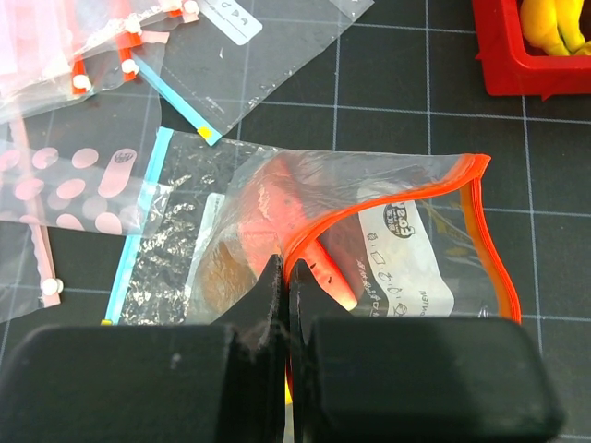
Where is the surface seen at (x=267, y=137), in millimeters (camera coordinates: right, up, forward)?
(-31, 92, 391)

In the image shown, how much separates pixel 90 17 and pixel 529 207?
1.695 feet

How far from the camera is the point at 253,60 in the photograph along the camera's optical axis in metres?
0.41

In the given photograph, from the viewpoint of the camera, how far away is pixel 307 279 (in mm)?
120

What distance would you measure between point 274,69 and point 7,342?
0.39 m

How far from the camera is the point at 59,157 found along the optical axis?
0.37 m

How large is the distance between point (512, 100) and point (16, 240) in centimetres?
55.3

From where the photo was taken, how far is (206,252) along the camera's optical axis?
36.1 centimetres

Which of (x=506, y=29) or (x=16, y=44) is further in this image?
(x=16, y=44)

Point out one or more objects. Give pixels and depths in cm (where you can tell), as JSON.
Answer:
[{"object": "red watermelon wedge", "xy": [277, 208]}, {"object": "blue-strip bag", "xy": [157, 258], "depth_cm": 36.3}]

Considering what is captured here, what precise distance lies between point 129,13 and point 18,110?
159 mm

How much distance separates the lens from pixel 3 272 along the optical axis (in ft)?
1.17

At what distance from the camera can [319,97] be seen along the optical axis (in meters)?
0.40

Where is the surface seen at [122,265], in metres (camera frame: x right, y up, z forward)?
(-0.173, -0.042, 0.360)

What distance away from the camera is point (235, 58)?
16.09 inches

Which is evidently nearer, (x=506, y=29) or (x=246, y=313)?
(x=246, y=313)

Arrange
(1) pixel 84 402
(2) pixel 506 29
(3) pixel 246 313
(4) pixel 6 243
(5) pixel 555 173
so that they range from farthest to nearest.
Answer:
(5) pixel 555 173, (4) pixel 6 243, (2) pixel 506 29, (3) pixel 246 313, (1) pixel 84 402

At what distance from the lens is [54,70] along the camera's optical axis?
36.9 centimetres
